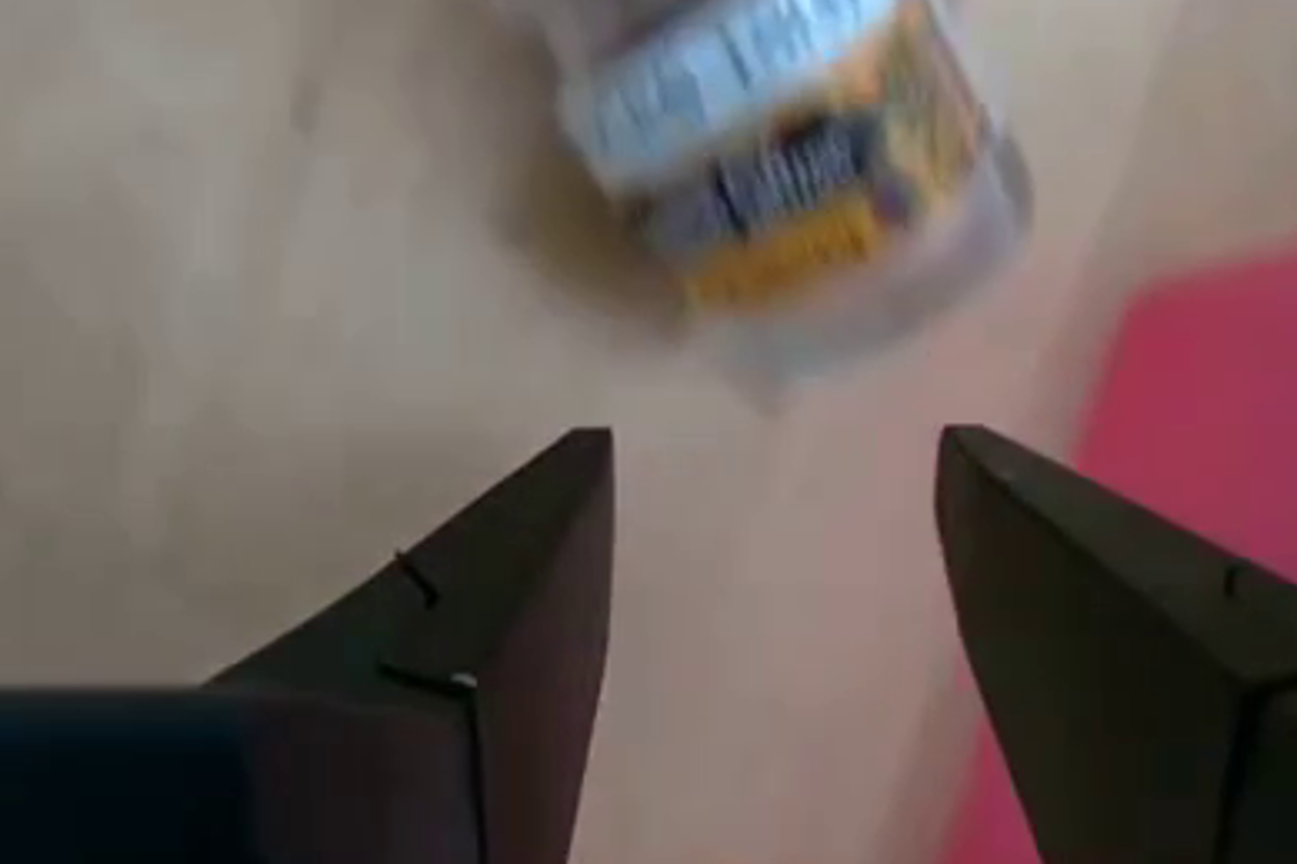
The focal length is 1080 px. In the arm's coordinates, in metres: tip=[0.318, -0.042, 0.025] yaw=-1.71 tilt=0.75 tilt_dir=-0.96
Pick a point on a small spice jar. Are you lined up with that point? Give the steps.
Small spice jar: pixel (801, 158)
Going straight down, the gripper lands at: (615, 455)
Error right in the picture ≈ -0.003 m
Error up in the picture ≈ 0.029 m
Picture right, in the arm's axes = (cos(yaw), sin(yaw)) = (cos(-1.71), sin(-1.71)) = (-0.139, -0.990)
Picture up, in the arm's axes = (-sin(yaw), cos(yaw)) = (0.990, -0.139)
Move = error right · picture right + error up · picture up = -0.003 · (-0.139, -0.990) + 0.029 · (0.990, -0.139) = (0.029, -0.001) m
Target = tip + move = (0.318, -0.042) + (0.029, -0.001) = (0.347, -0.043) m
Length of the move = √(0.029² + (-0.001)²) = 0.029 m
Lined up (within 0.02 m)? 0.029 ≥ 0.02, so no
